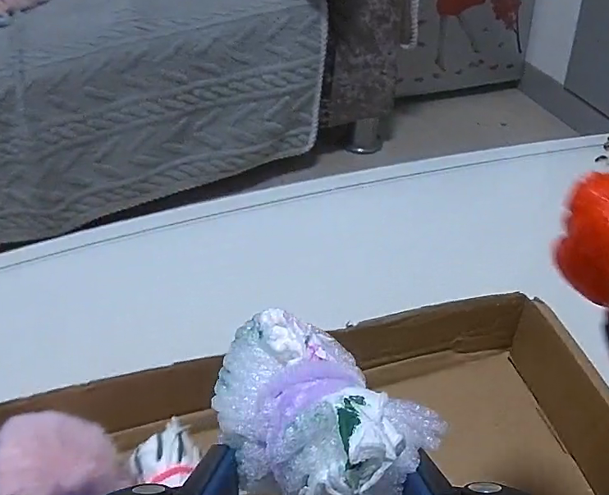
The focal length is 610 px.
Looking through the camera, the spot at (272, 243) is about 41.7 centimetres away.
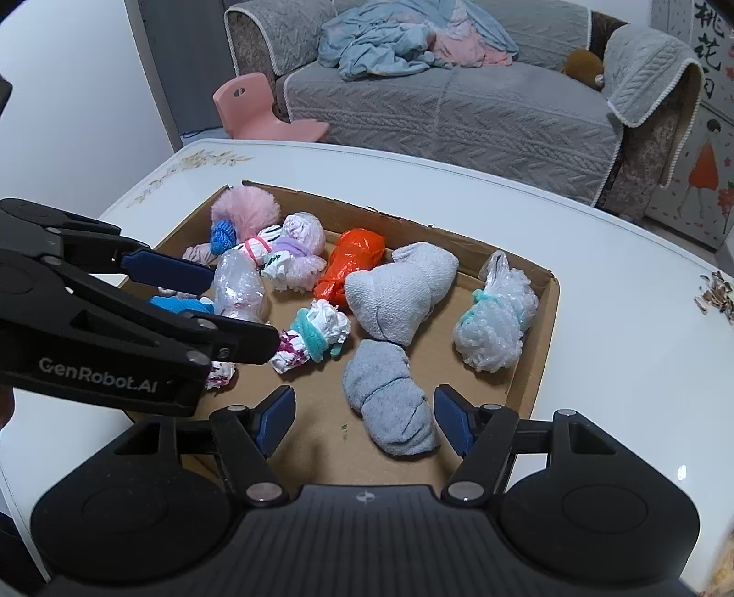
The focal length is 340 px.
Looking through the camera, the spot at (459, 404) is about 11.2 centimetres away.
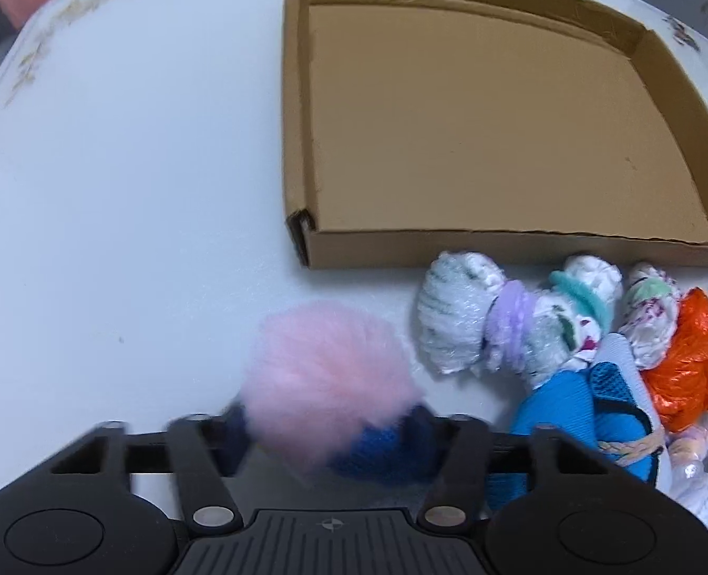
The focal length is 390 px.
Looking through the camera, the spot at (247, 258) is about 20.5 centimetres away.
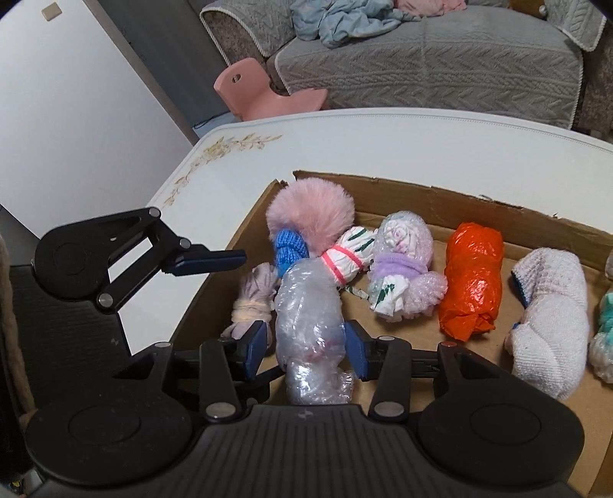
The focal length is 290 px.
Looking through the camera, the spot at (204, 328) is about 17.6 centimetres away.
